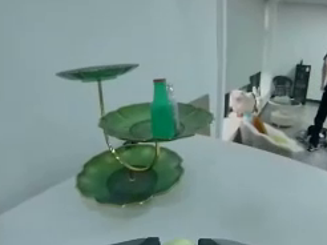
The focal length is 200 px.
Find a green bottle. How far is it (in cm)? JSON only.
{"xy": [164, 109], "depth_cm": 30.6}
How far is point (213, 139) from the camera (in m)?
0.698
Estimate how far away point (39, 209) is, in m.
0.395
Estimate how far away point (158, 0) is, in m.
0.860
